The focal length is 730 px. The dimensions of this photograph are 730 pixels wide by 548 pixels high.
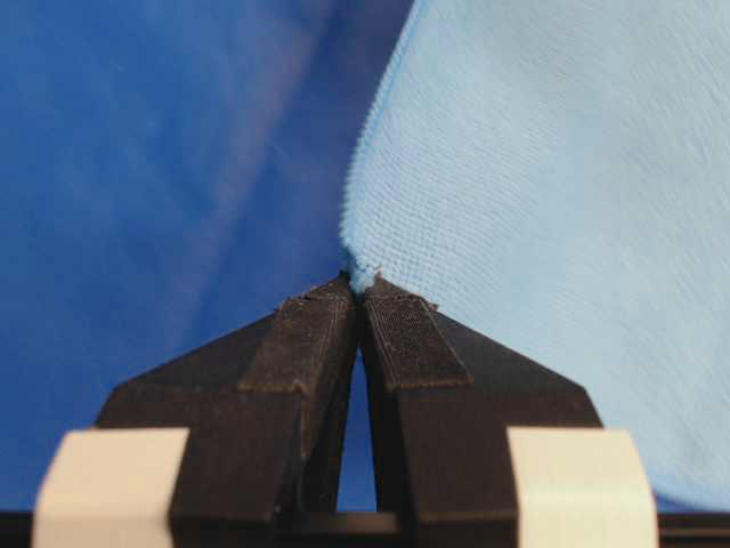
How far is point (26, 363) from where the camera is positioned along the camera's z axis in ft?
0.741

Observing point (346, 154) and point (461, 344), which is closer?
point (461, 344)

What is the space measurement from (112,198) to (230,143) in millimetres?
43

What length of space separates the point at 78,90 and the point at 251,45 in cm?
6.2

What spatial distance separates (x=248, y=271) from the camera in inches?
9.13

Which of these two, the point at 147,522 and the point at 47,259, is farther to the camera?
the point at 47,259

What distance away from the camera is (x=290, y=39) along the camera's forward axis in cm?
25.3

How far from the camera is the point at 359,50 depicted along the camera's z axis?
251 millimetres

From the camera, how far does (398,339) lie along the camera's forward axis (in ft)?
0.344

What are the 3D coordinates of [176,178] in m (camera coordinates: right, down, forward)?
(-0.058, -0.030, 0.241)

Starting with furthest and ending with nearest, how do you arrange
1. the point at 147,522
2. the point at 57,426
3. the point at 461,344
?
1. the point at 57,426
2. the point at 461,344
3. the point at 147,522

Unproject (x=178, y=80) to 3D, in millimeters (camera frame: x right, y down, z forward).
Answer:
(-60, -65, 250)

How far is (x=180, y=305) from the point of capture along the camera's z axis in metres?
0.229

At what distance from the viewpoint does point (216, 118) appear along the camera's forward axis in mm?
246

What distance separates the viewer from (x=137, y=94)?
24.9 centimetres

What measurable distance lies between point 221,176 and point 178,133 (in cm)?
2.2

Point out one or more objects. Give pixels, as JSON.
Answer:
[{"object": "towel", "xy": [549, 206]}]
